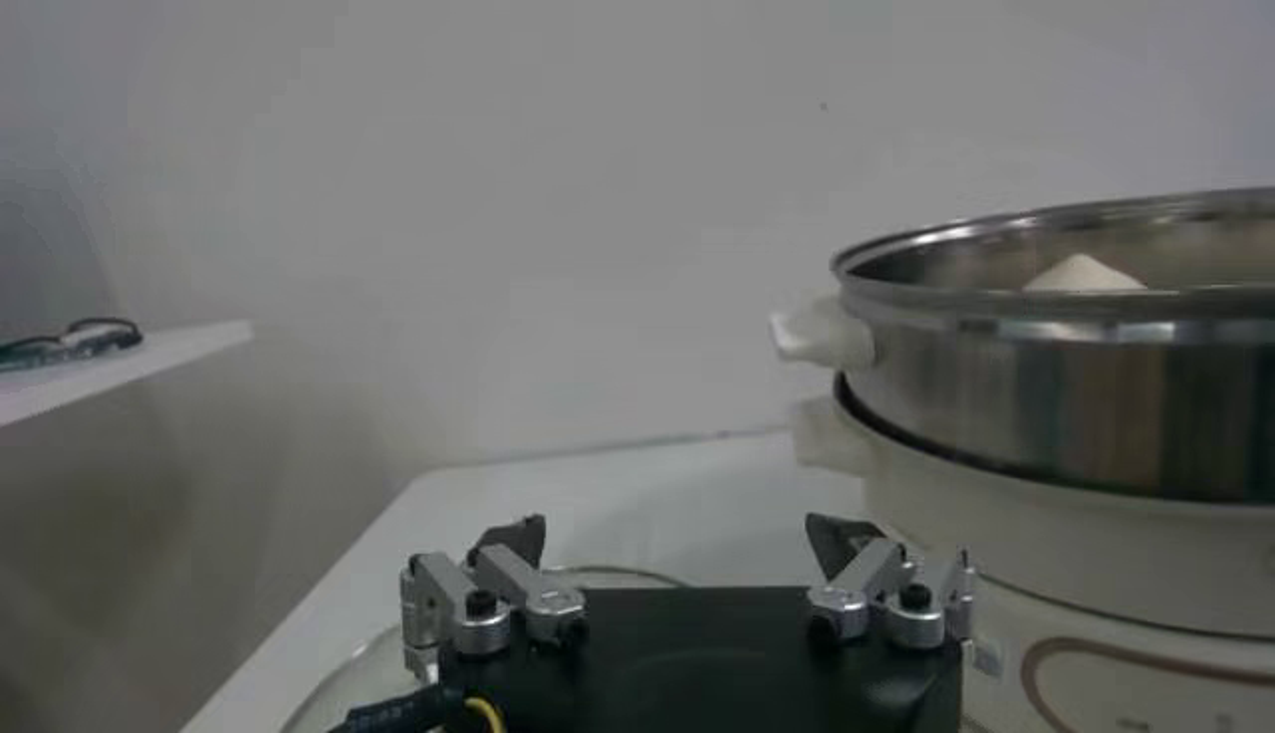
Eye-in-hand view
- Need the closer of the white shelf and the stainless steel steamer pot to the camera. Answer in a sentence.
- The stainless steel steamer pot is the nearer one.
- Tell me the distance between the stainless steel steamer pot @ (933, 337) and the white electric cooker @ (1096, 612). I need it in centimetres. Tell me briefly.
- Somewhere around 11.9 centimetres.
